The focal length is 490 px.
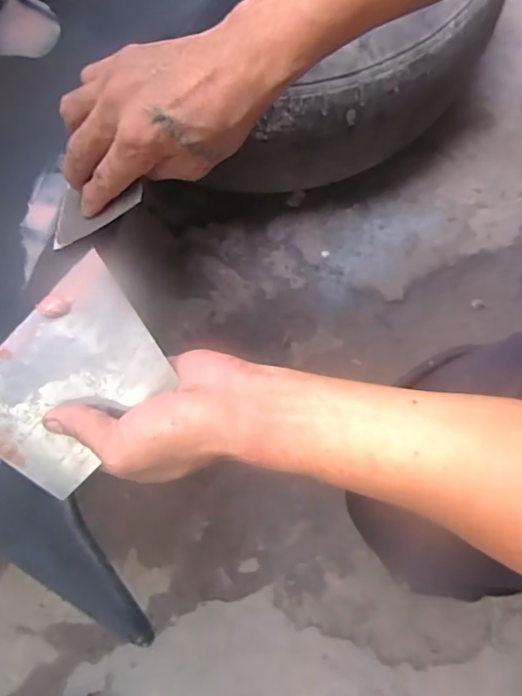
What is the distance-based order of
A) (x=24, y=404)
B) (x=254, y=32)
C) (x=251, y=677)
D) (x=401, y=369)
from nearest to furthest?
(x=254, y=32), (x=24, y=404), (x=251, y=677), (x=401, y=369)

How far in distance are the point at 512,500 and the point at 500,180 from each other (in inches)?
21.60

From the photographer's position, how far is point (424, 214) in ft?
2.153

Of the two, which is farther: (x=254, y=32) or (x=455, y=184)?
(x=455, y=184)

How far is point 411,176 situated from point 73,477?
57.7cm

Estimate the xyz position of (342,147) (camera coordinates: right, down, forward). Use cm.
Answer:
(9.4, -23.3, 56.8)

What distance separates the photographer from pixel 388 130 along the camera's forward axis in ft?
1.906

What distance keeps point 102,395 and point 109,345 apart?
0.106 feet

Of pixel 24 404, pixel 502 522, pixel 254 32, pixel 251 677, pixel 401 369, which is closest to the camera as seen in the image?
pixel 502 522

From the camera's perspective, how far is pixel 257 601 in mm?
565

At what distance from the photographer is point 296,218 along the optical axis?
2.185 ft

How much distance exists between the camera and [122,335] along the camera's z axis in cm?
31.1

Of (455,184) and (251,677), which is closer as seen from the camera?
(251,677)

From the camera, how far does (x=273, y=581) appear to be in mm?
571

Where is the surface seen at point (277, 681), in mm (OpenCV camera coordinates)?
(18, 364, 546)

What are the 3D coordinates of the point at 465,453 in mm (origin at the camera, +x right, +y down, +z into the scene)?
(104, 53, 252)

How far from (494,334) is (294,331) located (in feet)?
0.851

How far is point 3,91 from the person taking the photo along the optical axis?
0.409 meters

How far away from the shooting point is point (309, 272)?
2.120 ft

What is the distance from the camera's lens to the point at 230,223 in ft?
2.175

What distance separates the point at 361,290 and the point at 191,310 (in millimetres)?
222

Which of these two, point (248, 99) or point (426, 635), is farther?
point (426, 635)

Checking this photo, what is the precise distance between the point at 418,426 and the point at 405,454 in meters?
0.017
